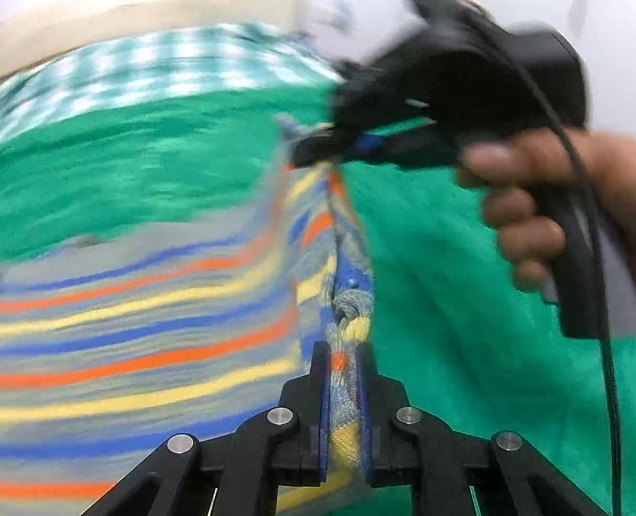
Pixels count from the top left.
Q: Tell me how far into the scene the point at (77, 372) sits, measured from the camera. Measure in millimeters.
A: ~151mm
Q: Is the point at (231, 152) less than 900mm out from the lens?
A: Yes
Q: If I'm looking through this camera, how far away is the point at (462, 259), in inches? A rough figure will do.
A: ~12in
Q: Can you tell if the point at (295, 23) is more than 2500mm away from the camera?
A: No
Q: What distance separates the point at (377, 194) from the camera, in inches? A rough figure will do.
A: ~15in
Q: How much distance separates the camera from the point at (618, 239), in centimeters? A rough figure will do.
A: ~10cm
